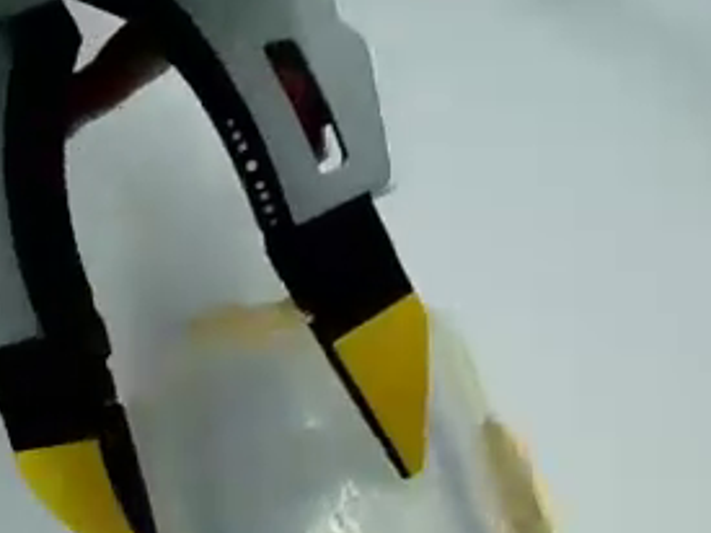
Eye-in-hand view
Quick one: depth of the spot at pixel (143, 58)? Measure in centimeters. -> That's 11.7 centimeters.
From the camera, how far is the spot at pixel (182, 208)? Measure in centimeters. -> Close to 30.0 centimeters.
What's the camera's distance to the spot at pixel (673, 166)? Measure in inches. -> The depth is 12.6 inches.
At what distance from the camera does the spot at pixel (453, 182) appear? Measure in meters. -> The camera is 0.307 meters from the spot at pixel (453, 182).
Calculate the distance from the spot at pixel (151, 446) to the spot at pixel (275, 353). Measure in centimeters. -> Estimated: 7.2 centimeters.
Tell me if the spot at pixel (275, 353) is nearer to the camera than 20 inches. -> yes
